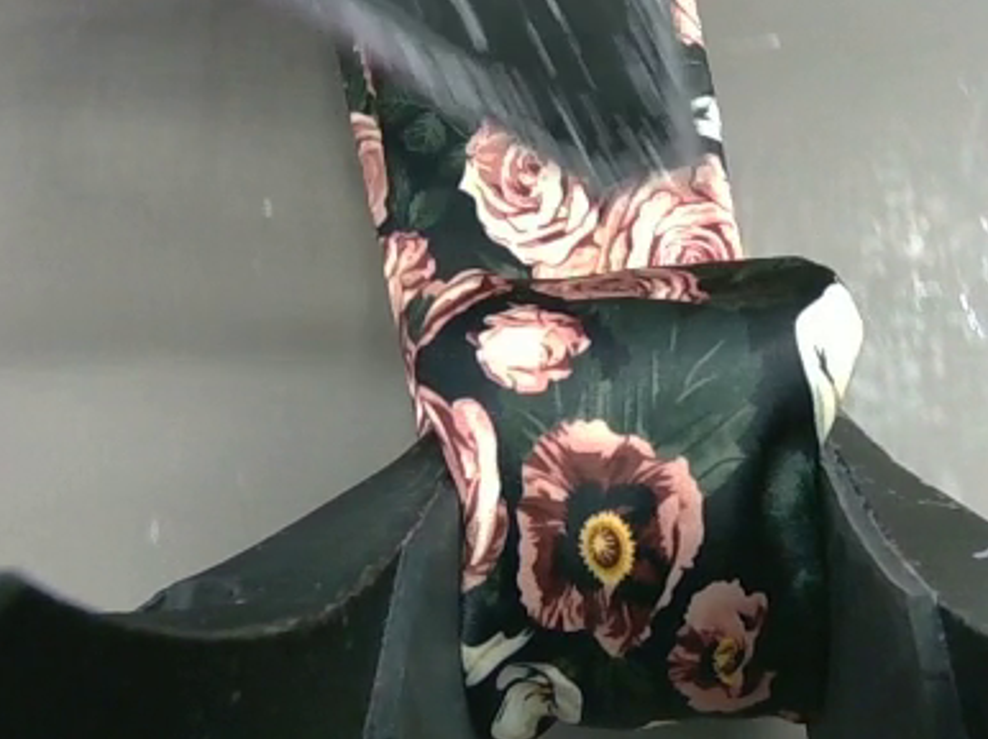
In a straight line, how far is the floral fabric at (625, 387) from the fingertips (mm)? Leave out the unit. -> 37
